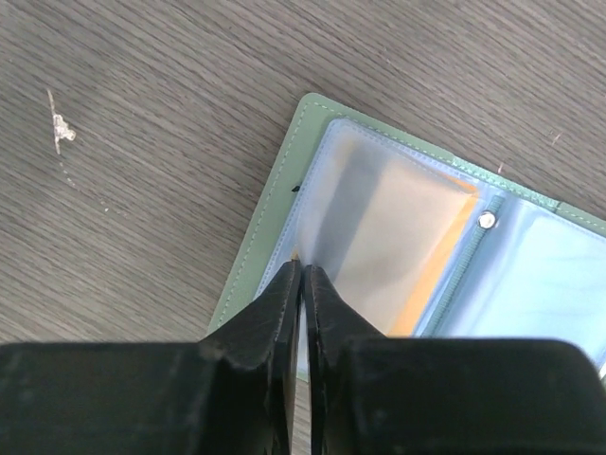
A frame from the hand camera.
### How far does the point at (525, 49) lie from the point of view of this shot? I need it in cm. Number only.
15

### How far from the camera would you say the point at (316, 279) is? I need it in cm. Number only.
13

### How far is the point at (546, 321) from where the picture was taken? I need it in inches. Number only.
6

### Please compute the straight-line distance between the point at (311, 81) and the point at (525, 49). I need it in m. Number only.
0.08

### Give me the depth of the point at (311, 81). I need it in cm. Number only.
15

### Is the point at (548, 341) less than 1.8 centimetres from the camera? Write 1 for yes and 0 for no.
0

